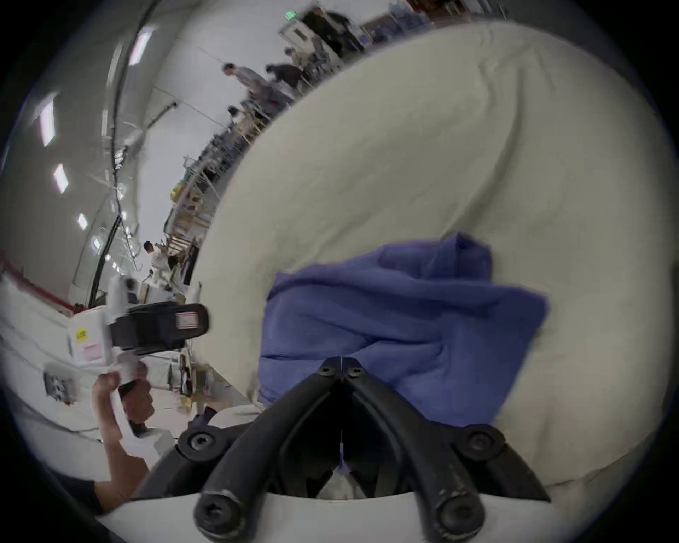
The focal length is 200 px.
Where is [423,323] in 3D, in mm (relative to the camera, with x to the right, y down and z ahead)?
(69, 43, 154)

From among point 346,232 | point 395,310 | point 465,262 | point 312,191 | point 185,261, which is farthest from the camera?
point 185,261

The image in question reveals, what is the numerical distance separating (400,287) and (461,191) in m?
0.127

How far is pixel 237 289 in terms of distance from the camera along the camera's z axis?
16.98 inches

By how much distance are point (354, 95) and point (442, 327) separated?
660 mm

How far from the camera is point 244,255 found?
0.465m

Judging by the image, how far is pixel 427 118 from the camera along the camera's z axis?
244 mm

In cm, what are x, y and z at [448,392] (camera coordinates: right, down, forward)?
(8.6, 9.6, 12.5)

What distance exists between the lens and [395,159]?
25.6cm

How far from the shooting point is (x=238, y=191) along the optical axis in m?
0.799

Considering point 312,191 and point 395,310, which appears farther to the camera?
point 312,191

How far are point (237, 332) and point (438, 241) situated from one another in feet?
1.280

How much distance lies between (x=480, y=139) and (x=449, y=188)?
0.097 m

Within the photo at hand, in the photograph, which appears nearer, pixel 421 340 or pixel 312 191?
pixel 421 340

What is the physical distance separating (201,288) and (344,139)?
74.0 cm

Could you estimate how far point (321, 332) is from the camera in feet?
0.687

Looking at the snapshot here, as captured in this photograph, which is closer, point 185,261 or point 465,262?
point 465,262

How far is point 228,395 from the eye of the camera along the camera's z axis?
122.5 cm

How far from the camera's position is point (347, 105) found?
45.2 cm

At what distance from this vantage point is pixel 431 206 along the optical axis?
0.647 ft

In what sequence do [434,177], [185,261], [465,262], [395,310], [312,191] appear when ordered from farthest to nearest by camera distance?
[185,261] > [312,191] > [434,177] > [395,310] > [465,262]

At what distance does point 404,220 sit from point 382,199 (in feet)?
0.163

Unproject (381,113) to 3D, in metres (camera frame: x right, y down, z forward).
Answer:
(0.087, -0.331, 0.329)
